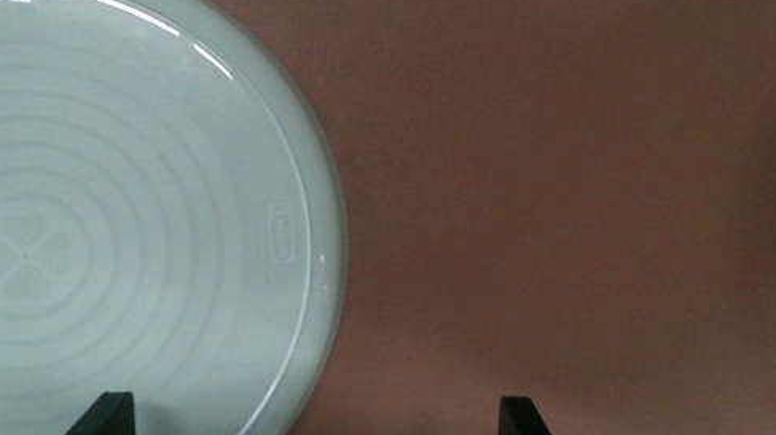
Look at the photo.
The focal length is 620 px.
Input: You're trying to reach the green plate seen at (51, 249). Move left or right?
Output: Left.
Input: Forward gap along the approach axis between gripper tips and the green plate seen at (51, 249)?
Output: Roughly 1.4 centimeters.
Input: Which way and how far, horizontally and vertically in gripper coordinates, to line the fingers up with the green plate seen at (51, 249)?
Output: Left by 7.7 centimeters / up by 4.0 centimeters.
